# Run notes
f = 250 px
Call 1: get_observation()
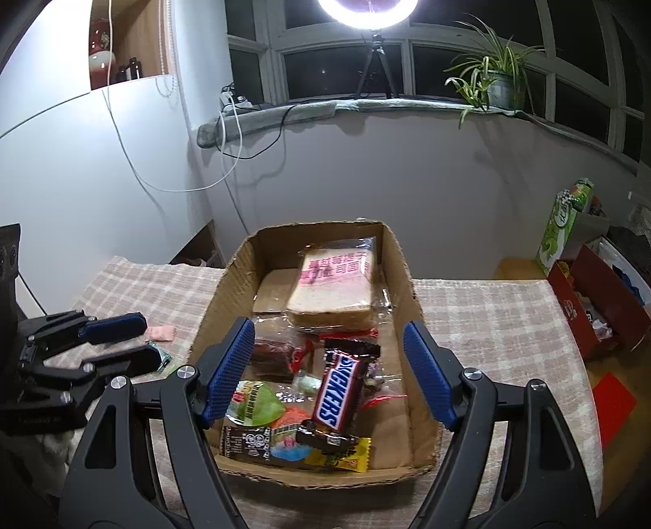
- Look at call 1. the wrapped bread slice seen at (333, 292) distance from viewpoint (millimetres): 230
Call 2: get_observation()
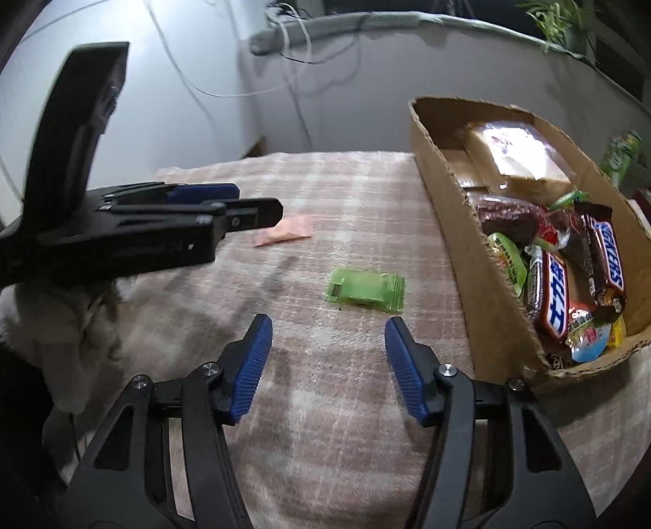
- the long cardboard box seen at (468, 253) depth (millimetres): 105
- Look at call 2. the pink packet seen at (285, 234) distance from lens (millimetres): 186
